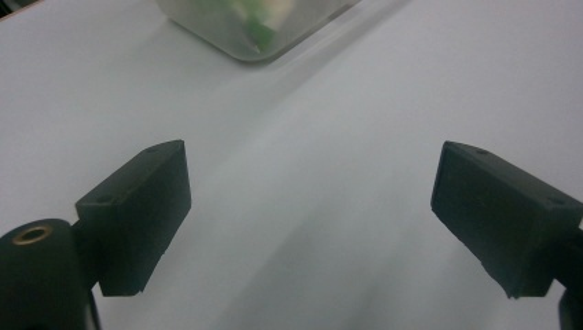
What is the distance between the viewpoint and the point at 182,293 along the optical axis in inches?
4.89

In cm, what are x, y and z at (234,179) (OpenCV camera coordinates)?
(-3.0, 0.7, 15.5)

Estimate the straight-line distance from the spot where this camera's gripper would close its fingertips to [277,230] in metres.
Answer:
0.046

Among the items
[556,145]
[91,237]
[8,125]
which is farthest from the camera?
[8,125]

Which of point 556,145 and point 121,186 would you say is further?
point 556,145

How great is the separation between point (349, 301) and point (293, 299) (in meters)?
0.022

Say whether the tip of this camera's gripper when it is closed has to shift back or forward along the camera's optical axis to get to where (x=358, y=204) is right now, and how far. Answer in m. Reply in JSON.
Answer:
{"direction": "forward", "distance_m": 0.032}

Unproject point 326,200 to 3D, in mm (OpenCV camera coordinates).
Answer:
(17, 17, 142)

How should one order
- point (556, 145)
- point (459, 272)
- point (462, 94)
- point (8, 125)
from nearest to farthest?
point (459, 272) < point (556, 145) < point (462, 94) < point (8, 125)

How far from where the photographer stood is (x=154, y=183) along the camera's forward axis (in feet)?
0.265

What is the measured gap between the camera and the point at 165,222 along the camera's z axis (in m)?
0.086

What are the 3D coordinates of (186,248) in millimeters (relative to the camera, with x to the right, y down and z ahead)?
(-48, 38, 136)

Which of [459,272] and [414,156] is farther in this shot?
[414,156]

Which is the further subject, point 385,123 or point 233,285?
point 385,123

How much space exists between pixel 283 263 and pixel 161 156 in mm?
69

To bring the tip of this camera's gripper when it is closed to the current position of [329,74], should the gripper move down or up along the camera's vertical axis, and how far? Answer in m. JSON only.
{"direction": "up", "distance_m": 0.054}

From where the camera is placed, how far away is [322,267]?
4.91 inches

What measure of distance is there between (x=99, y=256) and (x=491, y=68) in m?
0.218

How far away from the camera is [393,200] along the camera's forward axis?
139 mm

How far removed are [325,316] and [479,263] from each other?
6.5 cm

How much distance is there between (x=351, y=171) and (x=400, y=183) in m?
0.024

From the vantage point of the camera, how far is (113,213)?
0.066 m

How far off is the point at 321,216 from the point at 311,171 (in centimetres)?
2.6

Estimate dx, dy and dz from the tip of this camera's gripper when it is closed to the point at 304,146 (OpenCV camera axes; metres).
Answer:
(0.002, -0.006, 0.055)

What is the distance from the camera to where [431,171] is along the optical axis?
0.145 m

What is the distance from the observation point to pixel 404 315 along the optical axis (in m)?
0.111

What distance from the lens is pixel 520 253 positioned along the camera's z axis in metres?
0.060
